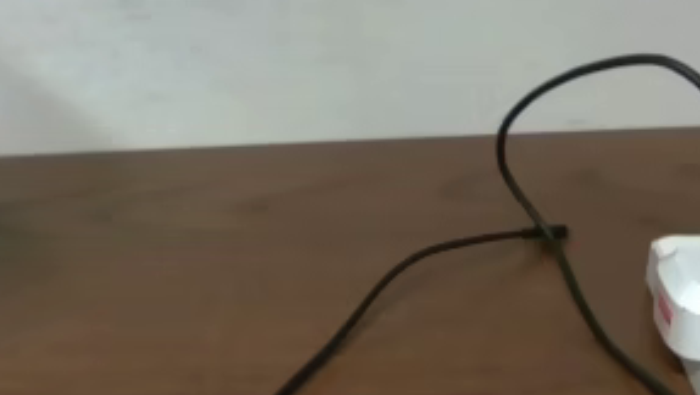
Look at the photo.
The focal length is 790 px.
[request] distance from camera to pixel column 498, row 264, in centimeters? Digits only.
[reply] 44.9
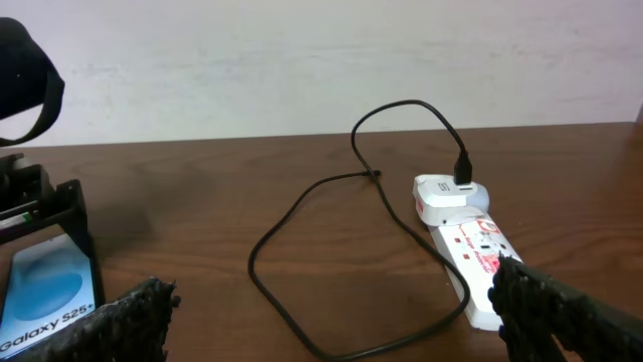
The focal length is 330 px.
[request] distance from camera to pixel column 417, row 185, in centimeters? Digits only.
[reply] 38.6
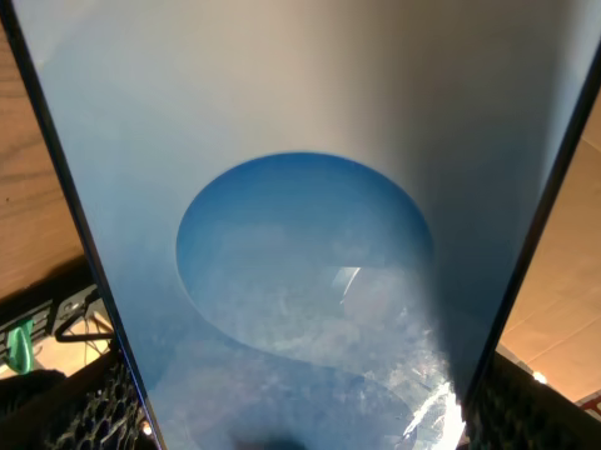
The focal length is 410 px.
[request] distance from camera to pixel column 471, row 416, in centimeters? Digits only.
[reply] 8.6
